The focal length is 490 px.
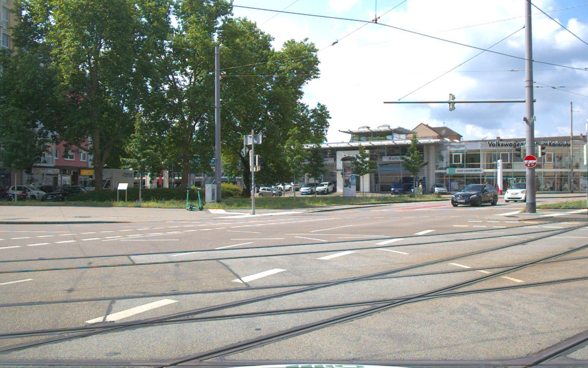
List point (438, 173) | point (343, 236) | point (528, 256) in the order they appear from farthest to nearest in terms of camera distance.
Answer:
point (438, 173) → point (343, 236) → point (528, 256)

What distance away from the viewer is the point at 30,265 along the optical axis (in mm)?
9832

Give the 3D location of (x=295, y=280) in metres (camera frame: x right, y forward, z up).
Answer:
(-0.06, 7.86, -1.51)

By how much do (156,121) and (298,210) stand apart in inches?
740

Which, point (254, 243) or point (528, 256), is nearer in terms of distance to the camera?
point (528, 256)

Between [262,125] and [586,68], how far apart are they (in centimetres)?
3336

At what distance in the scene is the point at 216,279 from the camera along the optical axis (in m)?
7.87

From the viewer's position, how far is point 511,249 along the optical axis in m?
11.4

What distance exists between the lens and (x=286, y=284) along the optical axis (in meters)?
7.55

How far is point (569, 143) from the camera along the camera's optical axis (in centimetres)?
7209

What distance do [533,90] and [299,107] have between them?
1360 inches

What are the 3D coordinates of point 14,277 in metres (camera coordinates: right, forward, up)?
(-4.90, 8.52, -1.58)

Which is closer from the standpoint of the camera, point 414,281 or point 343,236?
point 414,281

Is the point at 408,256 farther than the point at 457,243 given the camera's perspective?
No

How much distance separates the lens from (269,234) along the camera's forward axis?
1531 centimetres

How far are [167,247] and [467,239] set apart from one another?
25.9ft

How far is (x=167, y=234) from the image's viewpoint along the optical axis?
51.0 ft

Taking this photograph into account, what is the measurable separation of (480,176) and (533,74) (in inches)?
1955

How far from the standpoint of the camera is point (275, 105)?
50.9 m

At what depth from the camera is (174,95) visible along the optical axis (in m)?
44.7

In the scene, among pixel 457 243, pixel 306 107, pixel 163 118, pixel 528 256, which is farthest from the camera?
pixel 306 107

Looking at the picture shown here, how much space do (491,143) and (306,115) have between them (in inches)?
1306

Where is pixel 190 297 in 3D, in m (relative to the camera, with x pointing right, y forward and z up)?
(-1.49, 6.80, -1.53)
